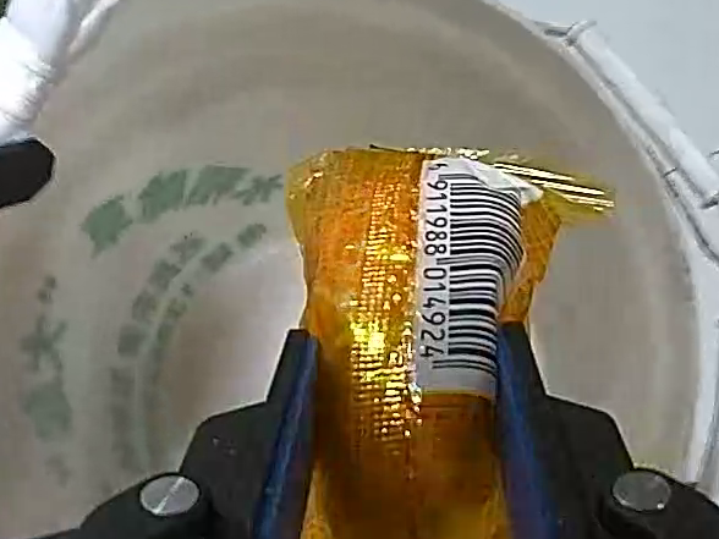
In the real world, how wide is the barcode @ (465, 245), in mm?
16
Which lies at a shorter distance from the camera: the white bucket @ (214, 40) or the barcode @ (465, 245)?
barcode
